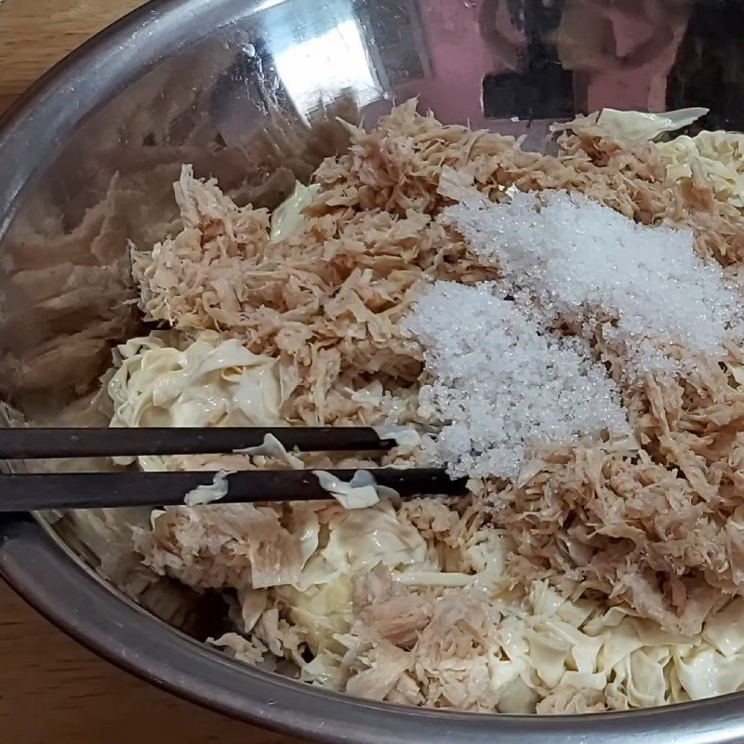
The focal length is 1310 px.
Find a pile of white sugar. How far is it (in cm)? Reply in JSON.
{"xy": [502, 380], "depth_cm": 31.8}
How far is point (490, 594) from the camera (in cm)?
30.0
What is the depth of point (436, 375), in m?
0.321
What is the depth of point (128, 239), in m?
0.345
